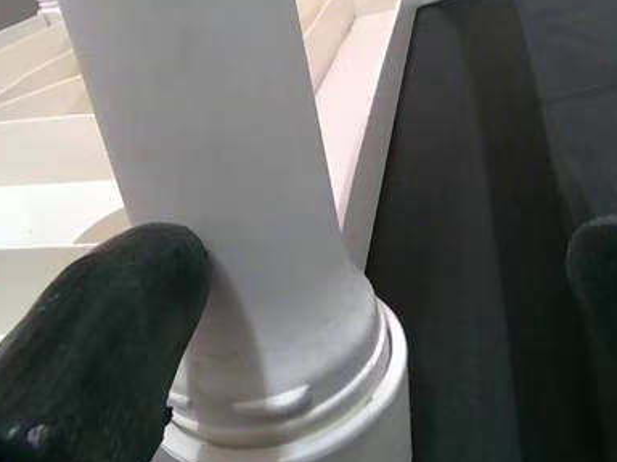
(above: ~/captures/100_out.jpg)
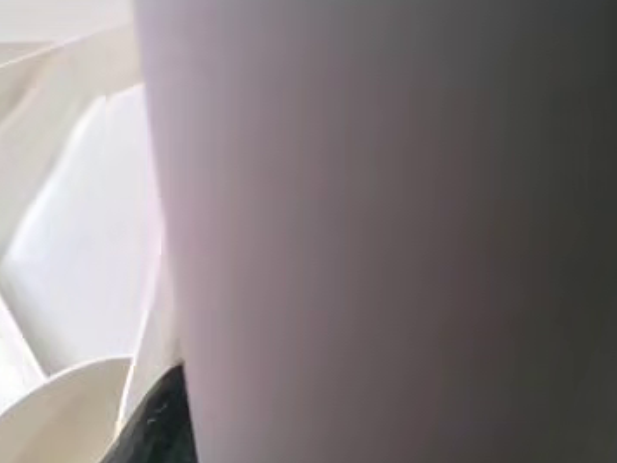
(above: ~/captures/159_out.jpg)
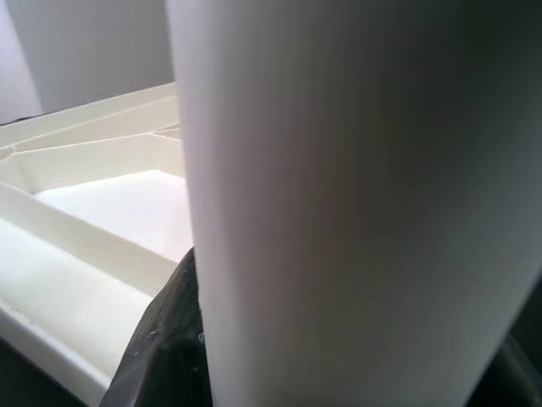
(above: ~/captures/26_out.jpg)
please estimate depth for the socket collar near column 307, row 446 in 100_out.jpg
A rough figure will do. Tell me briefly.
The socket collar near column 307, row 446 in 100_out.jpg sits 4 inches from the camera.
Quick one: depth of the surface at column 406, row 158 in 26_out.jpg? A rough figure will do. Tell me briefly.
The surface at column 406, row 158 in 26_out.jpg lies at roughly 2 inches from the camera.
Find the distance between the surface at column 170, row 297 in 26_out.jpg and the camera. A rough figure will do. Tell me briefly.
The distance from the camera to the surface at column 170, row 297 in 26_out.jpg is 3 inches.
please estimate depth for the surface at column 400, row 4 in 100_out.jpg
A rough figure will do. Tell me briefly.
Looking through the camera, the surface at column 400, row 4 in 100_out.jpg is about 16 inches away.
